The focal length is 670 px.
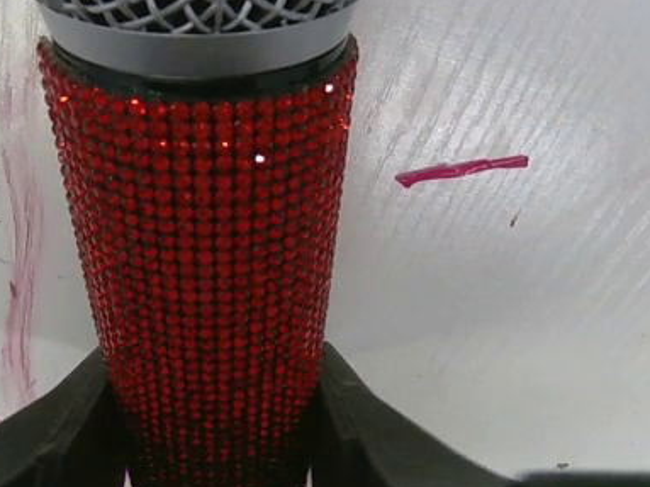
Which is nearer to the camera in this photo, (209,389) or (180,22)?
(180,22)

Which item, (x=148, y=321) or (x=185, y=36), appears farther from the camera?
(x=148, y=321)

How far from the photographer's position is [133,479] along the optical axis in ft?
0.235

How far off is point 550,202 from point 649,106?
0.023 m

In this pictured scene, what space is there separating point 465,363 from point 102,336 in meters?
0.090

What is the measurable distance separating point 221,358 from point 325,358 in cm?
3.9

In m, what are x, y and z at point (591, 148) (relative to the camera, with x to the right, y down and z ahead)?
(0.048, -0.017, 0.128)

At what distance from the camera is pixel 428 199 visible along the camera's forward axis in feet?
0.430

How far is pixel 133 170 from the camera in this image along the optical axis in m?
0.079

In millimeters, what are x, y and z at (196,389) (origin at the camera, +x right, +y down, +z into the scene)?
(-20, 22, 98)

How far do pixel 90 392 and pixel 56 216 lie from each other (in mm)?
39

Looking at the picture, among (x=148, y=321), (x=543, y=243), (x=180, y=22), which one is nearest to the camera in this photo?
(x=180, y=22)

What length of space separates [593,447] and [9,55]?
0.169m

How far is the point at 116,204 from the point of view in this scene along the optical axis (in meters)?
0.082

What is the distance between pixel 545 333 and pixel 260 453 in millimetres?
93

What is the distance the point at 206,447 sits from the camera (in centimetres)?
10.5

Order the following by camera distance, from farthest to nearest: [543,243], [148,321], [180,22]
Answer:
[543,243]
[148,321]
[180,22]

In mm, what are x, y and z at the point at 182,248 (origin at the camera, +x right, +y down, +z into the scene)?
(-18, 1, 84)

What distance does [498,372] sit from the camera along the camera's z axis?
162 mm

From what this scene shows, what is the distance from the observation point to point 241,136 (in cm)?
7.7

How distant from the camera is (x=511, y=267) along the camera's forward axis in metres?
0.143

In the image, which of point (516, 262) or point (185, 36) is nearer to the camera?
point (185, 36)

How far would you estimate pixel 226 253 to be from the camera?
0.282 feet
